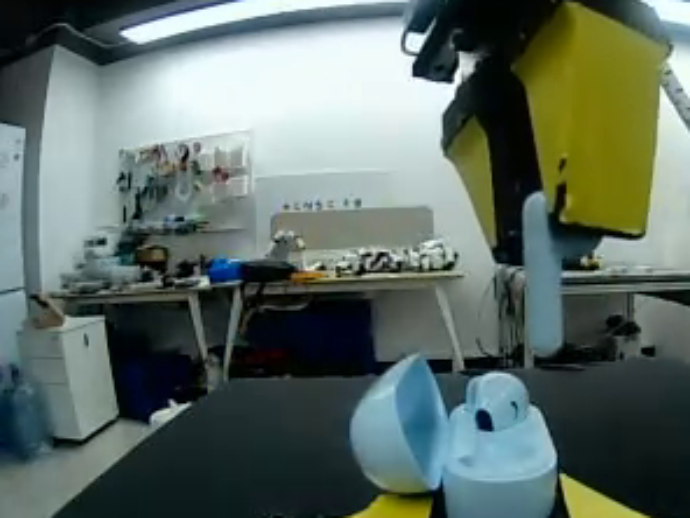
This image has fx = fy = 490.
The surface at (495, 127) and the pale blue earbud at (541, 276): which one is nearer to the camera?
The pale blue earbud at (541, 276), by the look of it.
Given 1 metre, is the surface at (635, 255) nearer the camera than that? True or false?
false
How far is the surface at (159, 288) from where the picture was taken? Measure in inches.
The depth is 109.7 inches.
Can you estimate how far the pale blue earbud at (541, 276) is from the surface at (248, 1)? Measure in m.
About 3.184 metres.
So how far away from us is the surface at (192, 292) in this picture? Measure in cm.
The depth is 268.5 centimetres.
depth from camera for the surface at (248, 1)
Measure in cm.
It's roughly 275.0 centimetres from the lens.
